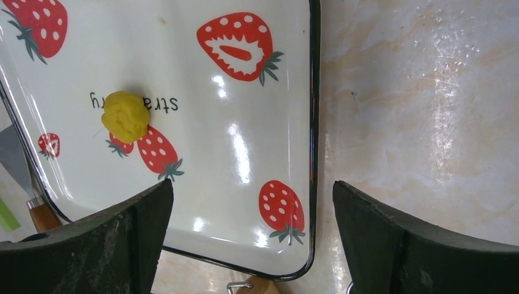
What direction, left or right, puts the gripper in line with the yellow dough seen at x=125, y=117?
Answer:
Should be left.
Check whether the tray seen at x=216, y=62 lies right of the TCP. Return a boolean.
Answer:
False
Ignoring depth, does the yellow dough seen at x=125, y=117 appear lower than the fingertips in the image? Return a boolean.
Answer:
False.
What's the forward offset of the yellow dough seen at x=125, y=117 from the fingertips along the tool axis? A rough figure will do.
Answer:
Something like 0.08 meters.
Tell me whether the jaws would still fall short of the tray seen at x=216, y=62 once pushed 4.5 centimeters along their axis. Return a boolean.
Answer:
True
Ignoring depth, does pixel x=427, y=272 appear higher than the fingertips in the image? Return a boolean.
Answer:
False.
